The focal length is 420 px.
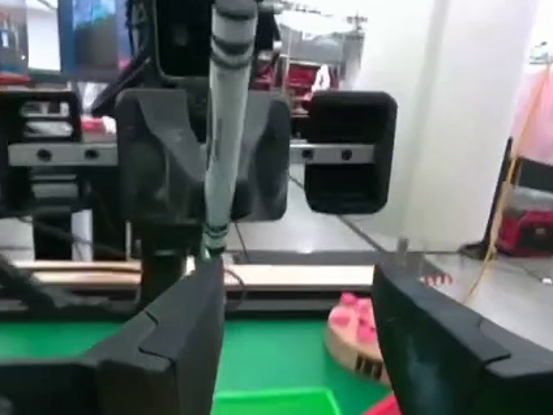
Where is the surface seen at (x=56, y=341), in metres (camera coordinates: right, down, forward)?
(-0.248, 0.150, 0.464)

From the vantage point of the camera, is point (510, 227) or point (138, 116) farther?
point (510, 227)

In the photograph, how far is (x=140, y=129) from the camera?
0.186m

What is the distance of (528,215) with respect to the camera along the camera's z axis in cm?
317.2

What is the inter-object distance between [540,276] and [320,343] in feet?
10.290

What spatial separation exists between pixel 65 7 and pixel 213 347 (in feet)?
4.426

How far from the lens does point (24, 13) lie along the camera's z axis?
124.81 inches

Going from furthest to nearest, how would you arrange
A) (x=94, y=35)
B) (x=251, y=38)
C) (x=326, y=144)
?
(x=94, y=35)
(x=326, y=144)
(x=251, y=38)

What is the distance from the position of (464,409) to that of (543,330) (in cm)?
276.5

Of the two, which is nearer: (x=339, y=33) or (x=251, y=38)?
(x=251, y=38)

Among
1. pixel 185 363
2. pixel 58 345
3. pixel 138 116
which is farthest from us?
pixel 58 345

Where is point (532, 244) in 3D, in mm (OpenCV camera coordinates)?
(1943, 283, 3248)

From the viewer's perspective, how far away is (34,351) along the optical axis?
0.441m

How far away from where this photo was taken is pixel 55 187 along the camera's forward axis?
0.690ft

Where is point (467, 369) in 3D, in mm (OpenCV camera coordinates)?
(29, 25, 65)

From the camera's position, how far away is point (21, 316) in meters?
0.489

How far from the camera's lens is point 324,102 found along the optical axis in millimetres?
218

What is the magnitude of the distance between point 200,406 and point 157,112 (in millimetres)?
141

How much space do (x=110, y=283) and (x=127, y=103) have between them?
436 mm

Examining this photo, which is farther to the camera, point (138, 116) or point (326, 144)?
point (326, 144)

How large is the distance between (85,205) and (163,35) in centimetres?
9.5

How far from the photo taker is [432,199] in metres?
0.394

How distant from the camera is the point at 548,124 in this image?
372.0cm
